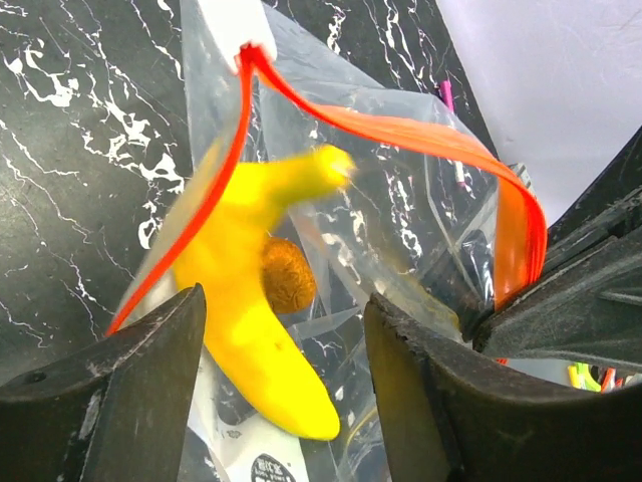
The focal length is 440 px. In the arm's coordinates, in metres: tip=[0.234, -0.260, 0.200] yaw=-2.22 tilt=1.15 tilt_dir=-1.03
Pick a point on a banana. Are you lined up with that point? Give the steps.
Banana: pixel (291, 406)
Going straight down, the gripper lands at: (110, 303)
Gap right in the picture: about 0.047 m
Gap up in the picture: about -0.050 m
Picture right, in the arm's axes = (cos(yaw), sin(yaw)) = (cos(-2.22), sin(-2.22)) = (-0.605, -0.797)
Picture up, in the arm's axes = (-sin(yaw), cos(yaw)) = (0.797, -0.605)
Move = gap right * picture right + gap up * picture up = 0.047 * (-0.605, -0.797) + (-0.050) * (0.797, -0.605) = (-0.068, -0.007) m
New position = tip + move = (0.234, -0.260) + (-0.068, -0.007) = (0.166, -0.267) m
Length of the move = sqrt((-0.068)^2 + (-0.007)^2) = 0.068 m
Lined up (within 0.02 m)? 0.068 >= 0.02, so no
